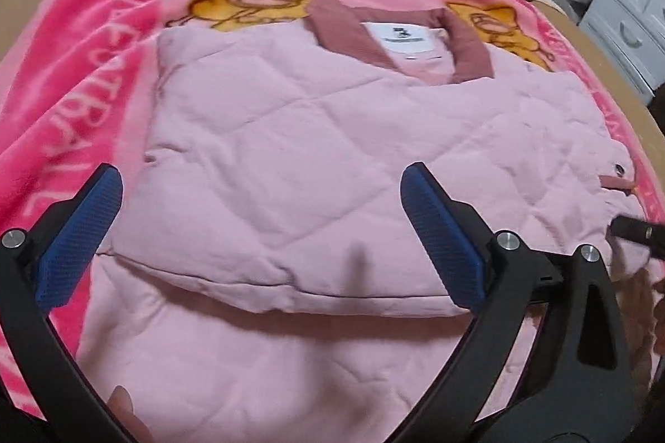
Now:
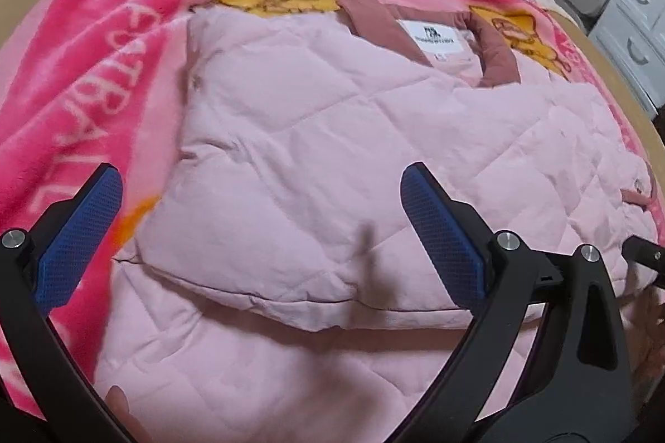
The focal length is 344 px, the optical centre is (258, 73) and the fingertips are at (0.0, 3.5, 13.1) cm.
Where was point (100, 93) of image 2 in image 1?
[82, 108]
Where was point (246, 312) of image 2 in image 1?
[199, 295]
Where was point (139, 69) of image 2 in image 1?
[119, 84]
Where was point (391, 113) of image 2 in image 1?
[333, 114]
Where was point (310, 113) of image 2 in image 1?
[255, 118]
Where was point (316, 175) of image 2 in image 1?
[254, 172]
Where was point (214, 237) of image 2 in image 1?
[165, 226]
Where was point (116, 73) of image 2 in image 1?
[97, 88]
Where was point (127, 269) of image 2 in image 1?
[104, 261]
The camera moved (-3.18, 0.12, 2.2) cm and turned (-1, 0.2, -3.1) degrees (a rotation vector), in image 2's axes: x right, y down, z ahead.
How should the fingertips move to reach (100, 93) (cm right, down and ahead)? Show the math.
Match in image 1: (82, 108)
Lens distortion: too large to triangulate
Estimated depth ≈ 24.8 cm
Right of the camera ≈ -12.4 cm
Down from the camera ≈ 1.6 cm
From the fingertips = (right, down, depth) - fingertips = (-12.4, 1.6, 24.8) - (0.0, 3.5, 13.1) = (-12.4, -1.9, 11.7) cm
Between the fingers? no
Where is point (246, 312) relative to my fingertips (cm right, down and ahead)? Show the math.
Match in image 1: (199, 295)
Lens distortion: too large to triangulate
Estimated depth ≈ 13.6 cm
Right of the camera ≈ -0.6 cm
Down from the camera ≈ 11.5 cm
From the fingertips = (right, down, depth) - fingertips = (-0.6, 11.5, 13.6) - (0.0, 3.5, 13.1) = (-0.6, 8.0, 0.5) cm
Between the fingers? no
